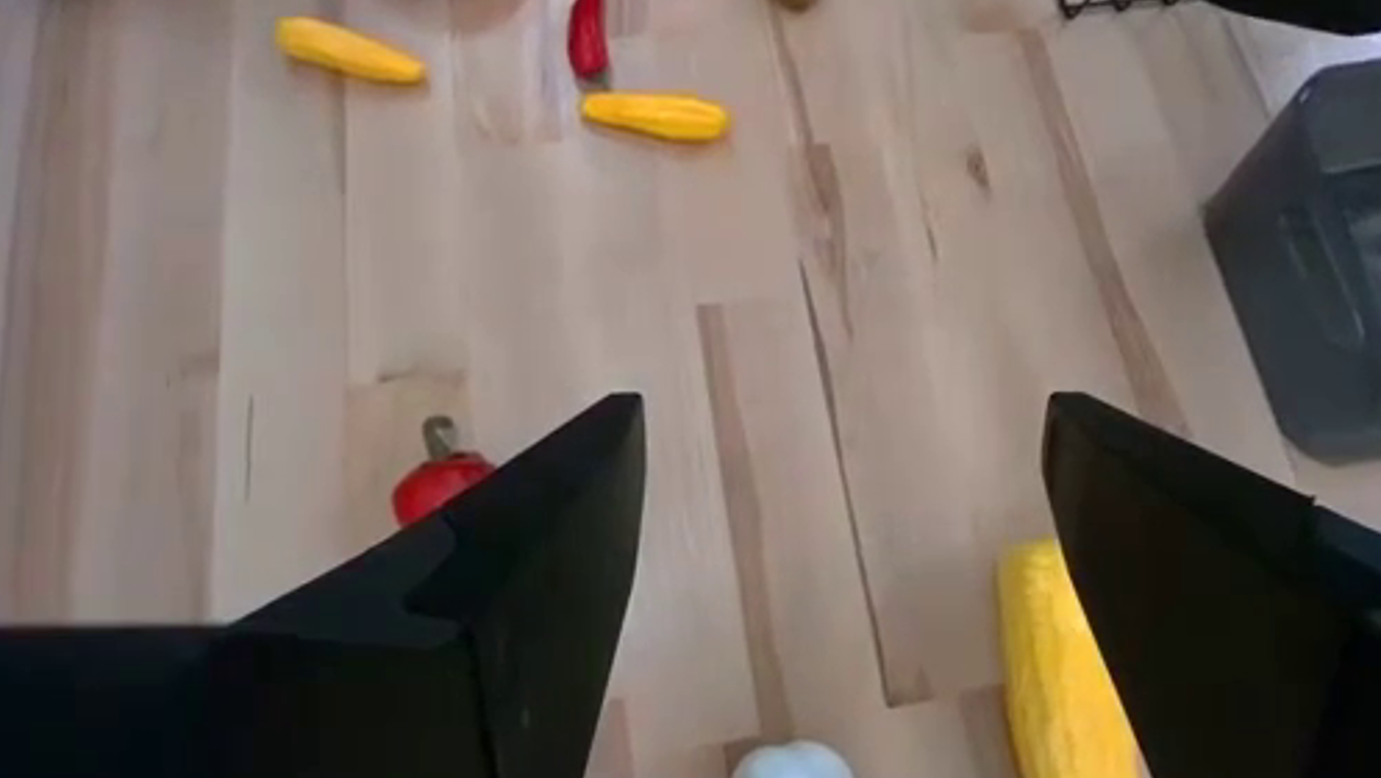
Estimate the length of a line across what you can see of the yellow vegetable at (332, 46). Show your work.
Real size ≈ 6.0 cm
Edge pixels: (279, 30), (423, 74)
Apparent size = √((423 - 279)² + (74 - 30)²) = 151 px
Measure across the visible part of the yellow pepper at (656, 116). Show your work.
Real size ≈ 6.0 cm
Edge pixels: (581, 112), (725, 120)
Apparent size = √((725 - 581)² + (120 - 112)²) = 144 px
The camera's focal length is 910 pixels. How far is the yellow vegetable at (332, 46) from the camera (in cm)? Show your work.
Distance = focal length · real size / apparent size = 910 · 6.0 / 151 = 36.2 cm
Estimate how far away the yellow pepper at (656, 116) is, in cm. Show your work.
Distance = focal length · real size / apparent size = 910 · 6.0 / 144 = 37.9 cm
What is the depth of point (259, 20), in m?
0.386
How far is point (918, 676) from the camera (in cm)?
31.4
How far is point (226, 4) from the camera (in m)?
0.388
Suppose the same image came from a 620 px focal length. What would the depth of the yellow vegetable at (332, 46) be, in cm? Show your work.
Distance = focal length · real size / apparent size = 620 · 6.0 / 151 = 24.6 cm
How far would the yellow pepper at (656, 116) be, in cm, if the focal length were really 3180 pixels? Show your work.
Distance = focal length · real size / apparent size = 3180 · 6.0 / 144 = 132.5 cm
